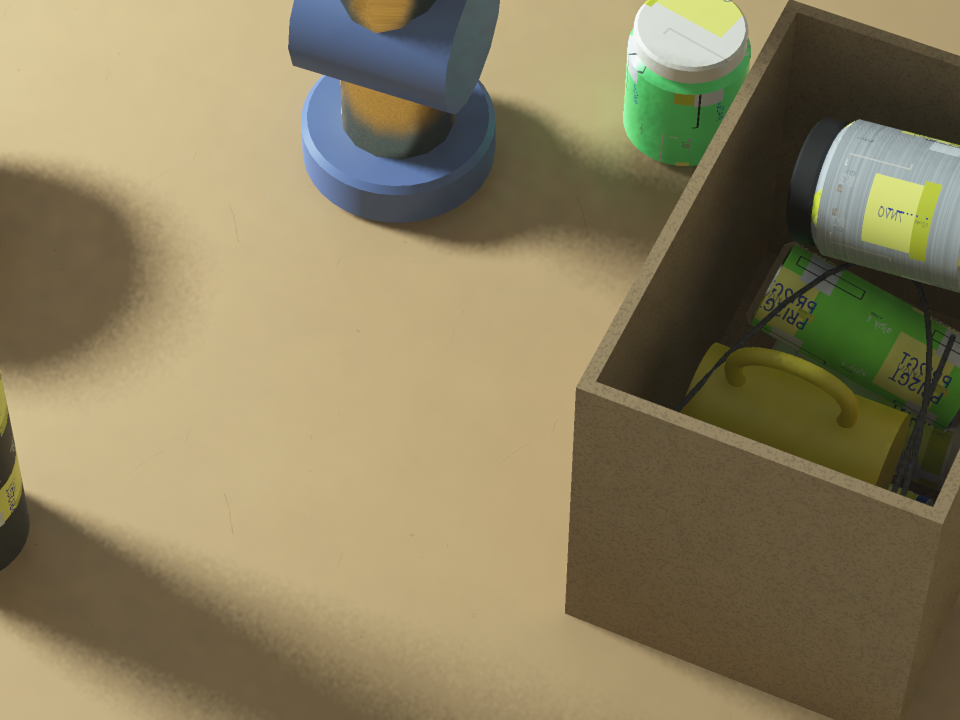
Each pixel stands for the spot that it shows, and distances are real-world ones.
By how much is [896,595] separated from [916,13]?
0.565 meters

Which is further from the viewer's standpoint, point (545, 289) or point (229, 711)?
point (545, 289)

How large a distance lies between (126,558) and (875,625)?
441mm

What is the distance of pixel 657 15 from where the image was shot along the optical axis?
194.4cm

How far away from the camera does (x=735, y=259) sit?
73.31 inches

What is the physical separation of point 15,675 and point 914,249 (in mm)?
555

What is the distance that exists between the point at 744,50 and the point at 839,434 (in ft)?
1.106

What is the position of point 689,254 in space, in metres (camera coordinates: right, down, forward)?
(0.115, -0.058, 1.731)

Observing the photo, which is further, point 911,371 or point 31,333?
point 31,333

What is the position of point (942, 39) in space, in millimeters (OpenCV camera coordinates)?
(303, -210, 2060)

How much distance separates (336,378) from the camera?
1.894m

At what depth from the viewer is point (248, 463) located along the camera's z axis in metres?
1.857

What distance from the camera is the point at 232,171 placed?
199.0cm

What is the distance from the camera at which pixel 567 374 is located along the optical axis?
1.897 meters

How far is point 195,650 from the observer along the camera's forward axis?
1.781 m

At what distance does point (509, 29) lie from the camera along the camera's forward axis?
2063 millimetres

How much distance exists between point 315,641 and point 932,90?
0.468 metres

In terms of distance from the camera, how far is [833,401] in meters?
1.705

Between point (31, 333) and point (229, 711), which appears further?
point (31, 333)

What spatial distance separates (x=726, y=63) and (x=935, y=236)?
0.277 metres

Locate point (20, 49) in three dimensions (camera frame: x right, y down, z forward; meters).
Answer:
(-0.300, -0.202, 2.051)
